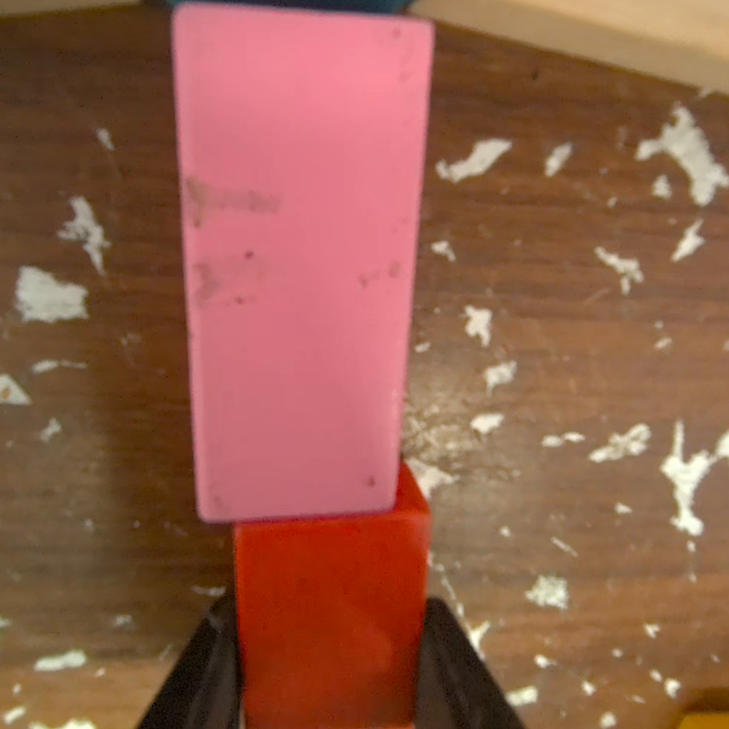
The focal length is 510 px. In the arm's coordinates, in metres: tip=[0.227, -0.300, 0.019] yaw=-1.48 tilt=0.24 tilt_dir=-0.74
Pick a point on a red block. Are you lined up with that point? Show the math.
Red block: pixel (327, 565)
Spot straight below the gripper: (319, 598)
Offset right in the picture ≈ -0.002 m
Offset up in the picture ≈ 0.021 m
Picture right, in the arm's axes = (cos(yaw), sin(yaw)) = (cos(-1.48), sin(-1.48)) = (0.091, -0.996)
Picture up, in the arm's axes = (-sin(yaw), cos(yaw)) = (0.996, 0.091)
Move = offset right · picture right + offset up · picture up = -0.002 · (0.091, -0.996) + 0.021 · (0.996, 0.091) = (0.021, 0.004) m
New position = tip + move = (0.227, -0.300) + (0.021, 0.004) = (0.248, -0.296) m
Length of the move = √(0.021² + 0.004²) = 0.021 m
Lined up (within 0.02 m)? 0.021 ≥ 0.02, so no
